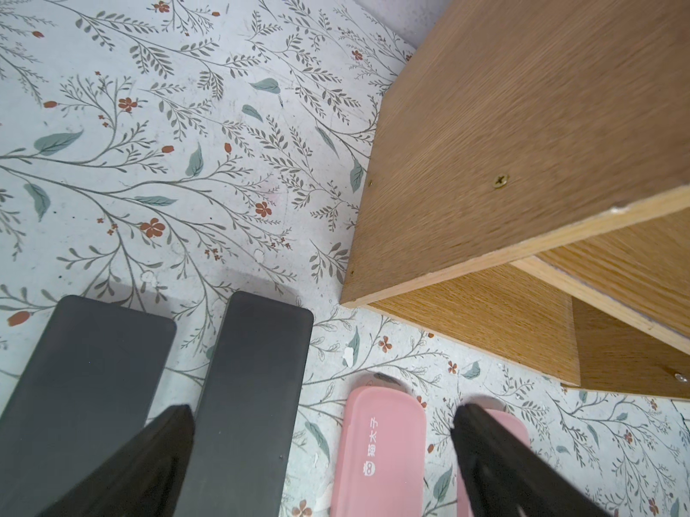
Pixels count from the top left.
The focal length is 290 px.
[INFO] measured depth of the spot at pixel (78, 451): 152 millimeters
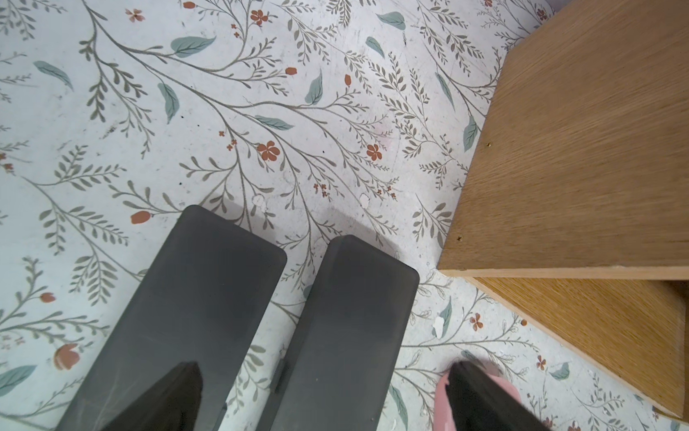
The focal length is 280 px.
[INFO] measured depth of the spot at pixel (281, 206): 200 millimeters
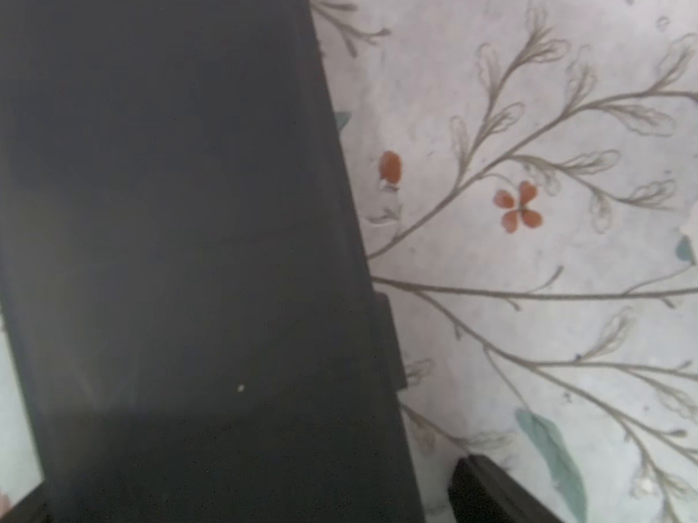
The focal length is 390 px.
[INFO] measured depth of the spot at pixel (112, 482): 70 millimeters
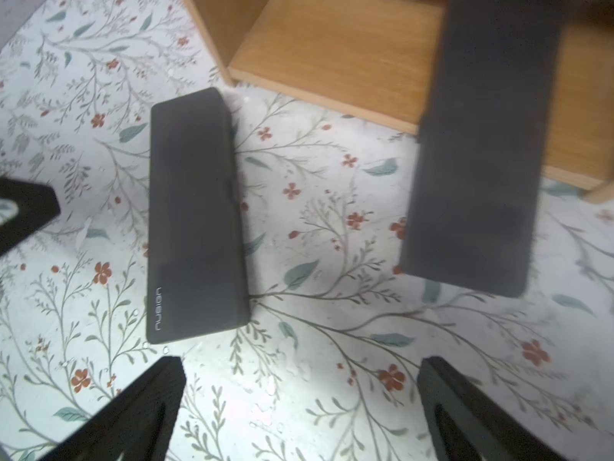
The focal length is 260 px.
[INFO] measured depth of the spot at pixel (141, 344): 204 millimeters
